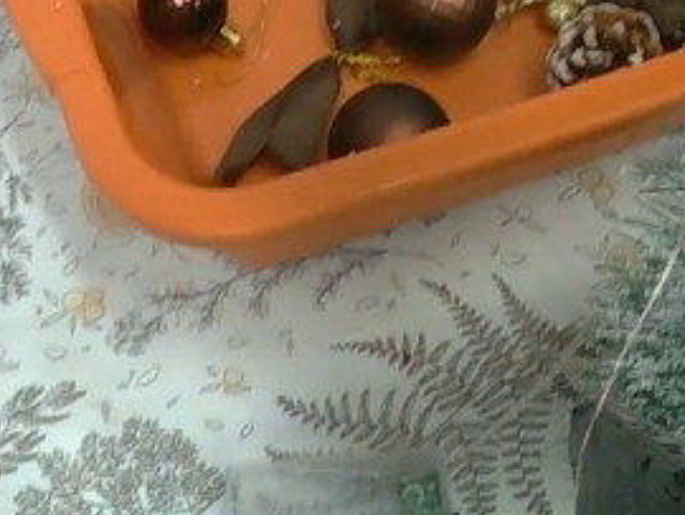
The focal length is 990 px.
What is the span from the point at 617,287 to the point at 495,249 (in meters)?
0.048

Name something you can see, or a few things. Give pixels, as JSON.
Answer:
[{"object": "small clear battery box", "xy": [338, 503]}]

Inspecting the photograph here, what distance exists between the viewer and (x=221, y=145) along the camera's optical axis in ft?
1.327

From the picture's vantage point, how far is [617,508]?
0.420ft

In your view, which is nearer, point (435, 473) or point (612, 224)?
point (435, 473)

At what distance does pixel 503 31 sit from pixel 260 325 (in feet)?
0.529

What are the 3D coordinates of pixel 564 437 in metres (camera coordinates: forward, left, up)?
(0.360, -0.080, -0.065)

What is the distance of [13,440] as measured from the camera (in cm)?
36.3

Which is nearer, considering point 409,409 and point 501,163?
point 501,163

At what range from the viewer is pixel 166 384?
371 mm

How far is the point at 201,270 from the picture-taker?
390 millimetres

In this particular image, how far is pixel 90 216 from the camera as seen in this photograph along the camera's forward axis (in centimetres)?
40.1

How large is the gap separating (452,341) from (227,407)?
0.290 feet

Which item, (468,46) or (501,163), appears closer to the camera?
(501,163)

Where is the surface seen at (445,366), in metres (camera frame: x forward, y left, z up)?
(0.372, -0.038, -0.041)

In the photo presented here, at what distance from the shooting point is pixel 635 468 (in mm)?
122

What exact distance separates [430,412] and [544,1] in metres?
0.182

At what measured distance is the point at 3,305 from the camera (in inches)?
15.19
